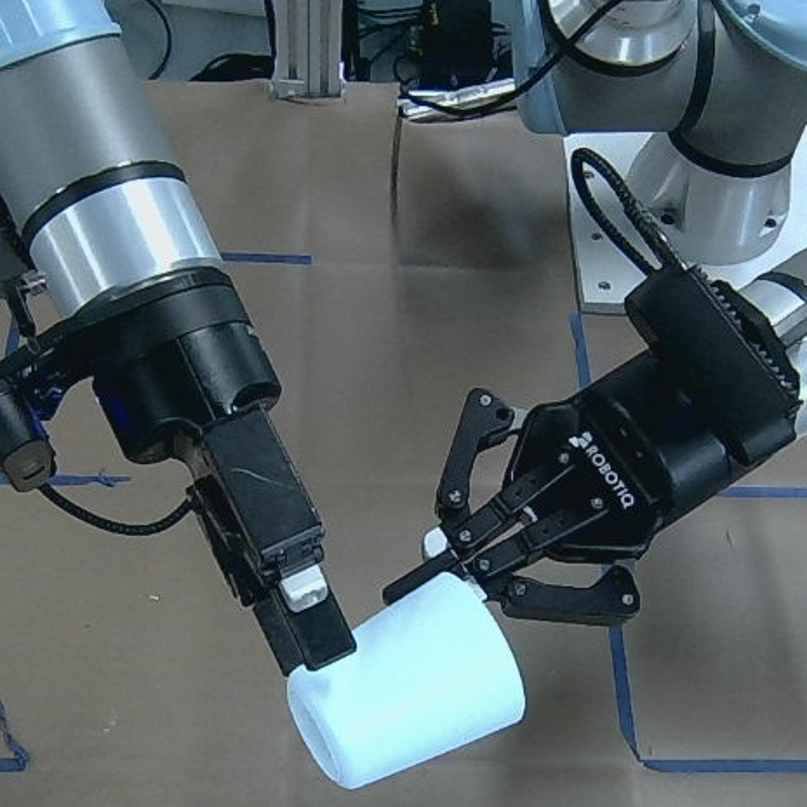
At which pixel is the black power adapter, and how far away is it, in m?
(463, 40), 2.218 m
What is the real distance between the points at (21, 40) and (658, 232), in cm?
72.6
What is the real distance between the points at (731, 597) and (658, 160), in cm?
41.1
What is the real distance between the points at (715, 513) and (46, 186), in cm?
63.6
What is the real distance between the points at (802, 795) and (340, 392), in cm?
48.4
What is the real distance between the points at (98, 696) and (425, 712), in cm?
42.1
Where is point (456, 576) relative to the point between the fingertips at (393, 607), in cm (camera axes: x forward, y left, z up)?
-1.4, -2.7, 1.4
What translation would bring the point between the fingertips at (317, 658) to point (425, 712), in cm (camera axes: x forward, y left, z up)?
-1.6, -4.7, -2.2
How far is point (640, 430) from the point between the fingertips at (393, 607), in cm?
13.4
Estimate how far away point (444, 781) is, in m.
0.85
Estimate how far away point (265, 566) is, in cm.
47.6
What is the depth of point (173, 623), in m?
0.91
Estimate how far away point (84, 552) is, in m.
0.93
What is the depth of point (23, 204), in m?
0.51
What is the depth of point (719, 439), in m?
0.54
